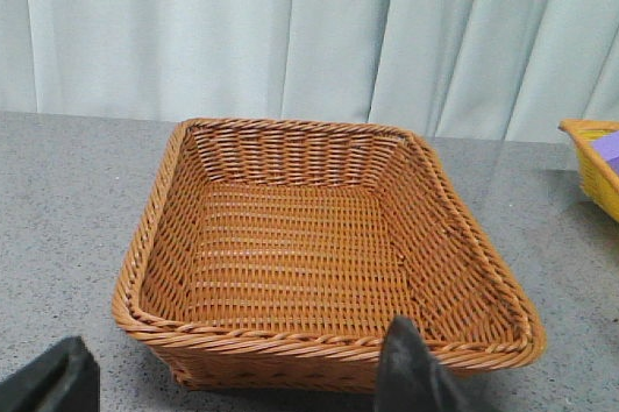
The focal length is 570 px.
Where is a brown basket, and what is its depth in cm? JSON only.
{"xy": [289, 233], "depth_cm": 50.2}
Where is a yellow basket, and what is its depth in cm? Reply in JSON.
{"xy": [602, 183], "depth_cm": 54.9}
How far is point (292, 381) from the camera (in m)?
0.335
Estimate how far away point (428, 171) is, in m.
0.496
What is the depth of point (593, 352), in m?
0.408
